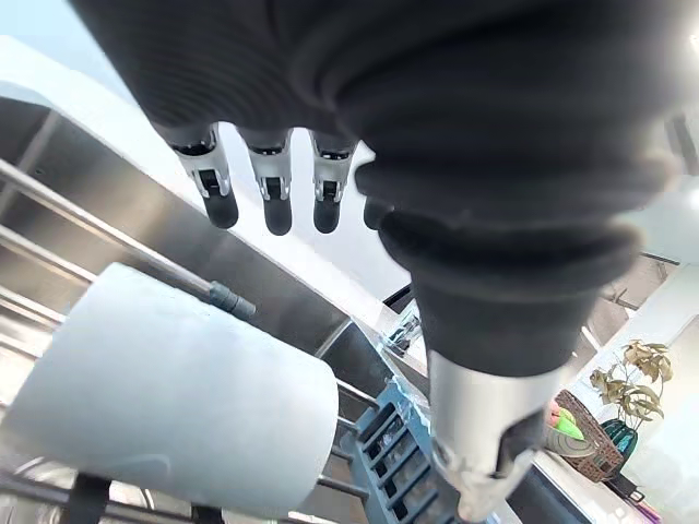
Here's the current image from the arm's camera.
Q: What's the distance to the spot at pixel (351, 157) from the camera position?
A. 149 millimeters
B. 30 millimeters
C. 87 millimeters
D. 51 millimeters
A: A
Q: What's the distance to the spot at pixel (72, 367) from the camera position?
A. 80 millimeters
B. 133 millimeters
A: A
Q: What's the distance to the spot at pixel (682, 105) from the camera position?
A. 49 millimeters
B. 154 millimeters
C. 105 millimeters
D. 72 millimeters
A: A
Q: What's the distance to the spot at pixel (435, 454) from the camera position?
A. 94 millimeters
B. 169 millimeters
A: A
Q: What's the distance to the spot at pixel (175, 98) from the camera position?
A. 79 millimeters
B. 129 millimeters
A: A
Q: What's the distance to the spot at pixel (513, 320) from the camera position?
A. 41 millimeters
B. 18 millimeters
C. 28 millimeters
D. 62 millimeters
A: D
